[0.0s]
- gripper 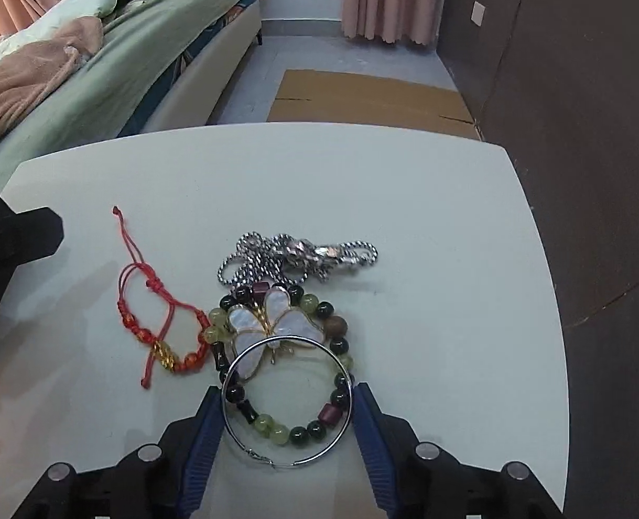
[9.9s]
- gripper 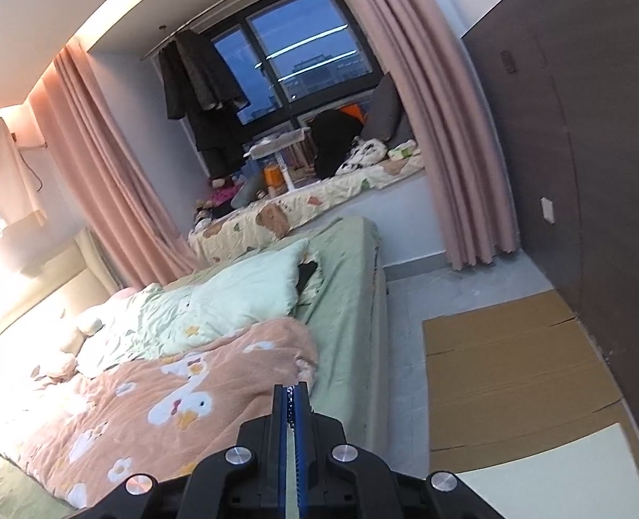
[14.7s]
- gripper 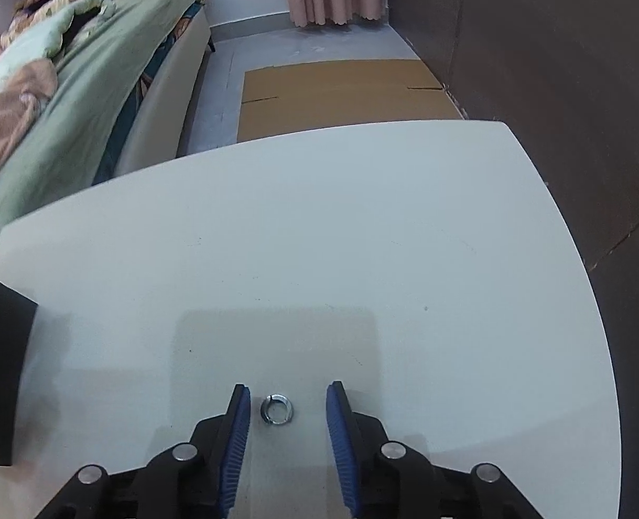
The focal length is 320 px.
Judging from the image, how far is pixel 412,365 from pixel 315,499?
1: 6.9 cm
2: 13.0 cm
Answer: 1
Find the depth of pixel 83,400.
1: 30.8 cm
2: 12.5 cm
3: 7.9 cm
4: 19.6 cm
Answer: 2
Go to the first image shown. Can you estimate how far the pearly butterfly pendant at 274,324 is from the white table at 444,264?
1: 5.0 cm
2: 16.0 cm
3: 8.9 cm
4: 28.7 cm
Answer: 3
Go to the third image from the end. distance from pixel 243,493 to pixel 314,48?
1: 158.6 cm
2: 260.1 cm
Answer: 1
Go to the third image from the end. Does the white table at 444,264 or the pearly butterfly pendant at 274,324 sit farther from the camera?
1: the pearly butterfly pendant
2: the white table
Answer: 2
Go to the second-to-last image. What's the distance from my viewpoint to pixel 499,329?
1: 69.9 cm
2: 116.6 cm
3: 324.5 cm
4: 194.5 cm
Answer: 2
